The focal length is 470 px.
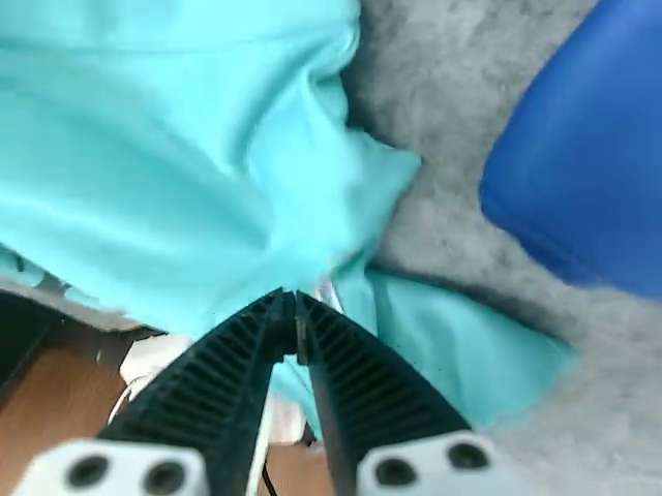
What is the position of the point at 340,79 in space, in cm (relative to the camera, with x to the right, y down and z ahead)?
(0.4, -4.5, 13.0)

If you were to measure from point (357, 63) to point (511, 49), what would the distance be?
0.128 ft

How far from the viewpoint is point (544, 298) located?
0.178 meters

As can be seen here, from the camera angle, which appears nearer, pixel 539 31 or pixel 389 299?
pixel 539 31

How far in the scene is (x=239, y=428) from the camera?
9.1 centimetres

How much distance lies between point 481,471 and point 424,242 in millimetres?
103

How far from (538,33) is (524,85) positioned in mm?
14

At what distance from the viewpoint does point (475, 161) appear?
14.3cm

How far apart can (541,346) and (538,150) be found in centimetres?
8.4

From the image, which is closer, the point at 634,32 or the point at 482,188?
the point at 634,32

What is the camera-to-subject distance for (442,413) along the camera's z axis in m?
0.089

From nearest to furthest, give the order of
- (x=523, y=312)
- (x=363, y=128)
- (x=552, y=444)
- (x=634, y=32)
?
(x=634, y=32), (x=363, y=128), (x=523, y=312), (x=552, y=444)

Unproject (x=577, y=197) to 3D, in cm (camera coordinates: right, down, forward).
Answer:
(7.3, -1.3, 13.6)

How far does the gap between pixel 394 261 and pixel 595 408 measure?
0.134 m

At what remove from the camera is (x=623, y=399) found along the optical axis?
0.706 ft

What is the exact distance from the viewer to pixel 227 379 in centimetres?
9.8

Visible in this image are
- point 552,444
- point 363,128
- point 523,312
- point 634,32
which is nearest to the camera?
point 634,32

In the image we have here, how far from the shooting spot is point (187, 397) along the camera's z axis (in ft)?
0.304

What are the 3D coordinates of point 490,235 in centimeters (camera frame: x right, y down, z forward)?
(5.7, -0.2, 16.2)

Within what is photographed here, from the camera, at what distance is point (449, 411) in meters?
0.089

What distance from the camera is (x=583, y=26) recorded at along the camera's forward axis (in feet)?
0.352

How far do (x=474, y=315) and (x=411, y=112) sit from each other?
80mm

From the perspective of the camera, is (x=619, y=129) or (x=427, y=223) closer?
(x=619, y=129)
